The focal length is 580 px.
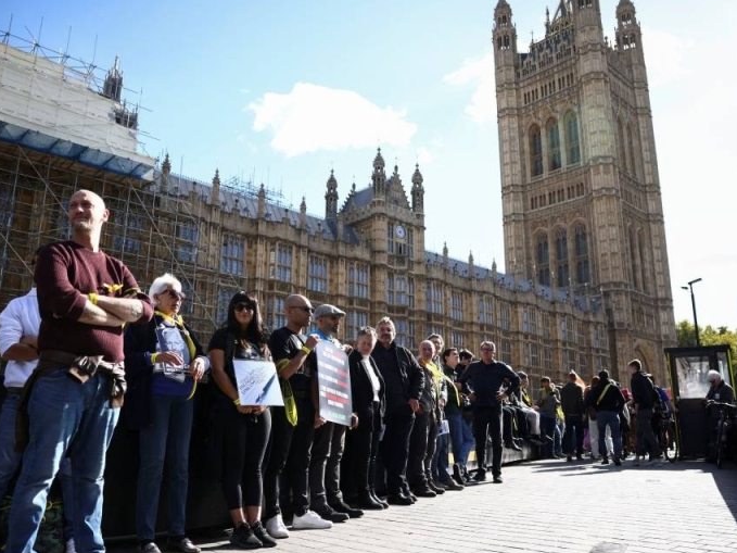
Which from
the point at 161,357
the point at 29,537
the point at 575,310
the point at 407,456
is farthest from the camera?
the point at 575,310

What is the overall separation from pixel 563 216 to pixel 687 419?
178 feet

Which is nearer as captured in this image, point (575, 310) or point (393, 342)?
point (393, 342)

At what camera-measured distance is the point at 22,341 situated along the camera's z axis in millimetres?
3856

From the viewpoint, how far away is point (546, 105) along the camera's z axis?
219ft

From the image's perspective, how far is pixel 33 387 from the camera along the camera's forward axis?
9.99ft

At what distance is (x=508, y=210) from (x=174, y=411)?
6642 cm

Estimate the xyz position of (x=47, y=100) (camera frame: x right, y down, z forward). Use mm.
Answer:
(-11291, -6174, 20314)

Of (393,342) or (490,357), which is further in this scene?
(490,357)

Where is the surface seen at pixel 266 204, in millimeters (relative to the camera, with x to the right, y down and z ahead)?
(-5945, -4163, 33806)

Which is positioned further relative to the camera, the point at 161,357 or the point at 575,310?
the point at 575,310

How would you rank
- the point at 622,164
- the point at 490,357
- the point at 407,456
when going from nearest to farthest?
the point at 407,456, the point at 490,357, the point at 622,164

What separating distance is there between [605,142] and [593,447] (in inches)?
2176

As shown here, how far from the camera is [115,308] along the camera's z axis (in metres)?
3.13

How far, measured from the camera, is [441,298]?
1585 inches

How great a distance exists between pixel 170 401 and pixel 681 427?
1183cm

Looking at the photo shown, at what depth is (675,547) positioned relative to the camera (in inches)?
162

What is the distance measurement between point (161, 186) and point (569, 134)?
2074 inches

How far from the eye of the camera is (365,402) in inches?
237

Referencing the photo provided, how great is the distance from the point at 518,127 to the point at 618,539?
227 ft

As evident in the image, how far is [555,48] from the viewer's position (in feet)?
224

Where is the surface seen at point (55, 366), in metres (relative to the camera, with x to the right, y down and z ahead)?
(-1.65, 0.47, 3.03)

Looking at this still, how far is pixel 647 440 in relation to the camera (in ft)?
38.8
